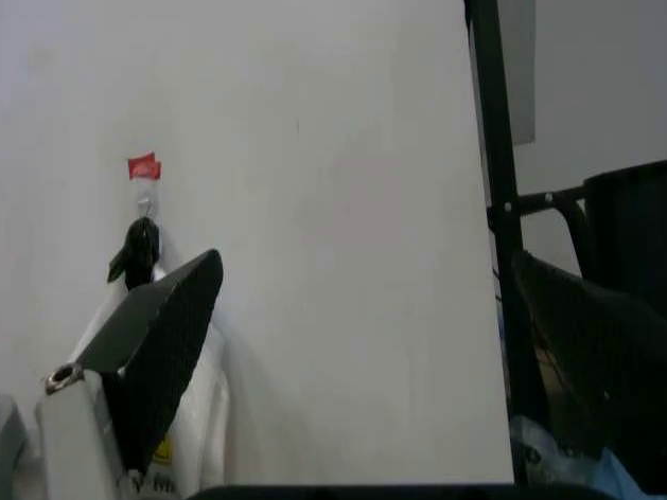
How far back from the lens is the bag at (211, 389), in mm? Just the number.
456
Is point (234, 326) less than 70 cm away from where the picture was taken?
Yes
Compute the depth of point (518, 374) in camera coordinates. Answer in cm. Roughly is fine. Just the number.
49
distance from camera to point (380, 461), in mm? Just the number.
481
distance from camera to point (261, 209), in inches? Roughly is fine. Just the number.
20
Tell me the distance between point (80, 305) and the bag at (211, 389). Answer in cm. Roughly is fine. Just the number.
30
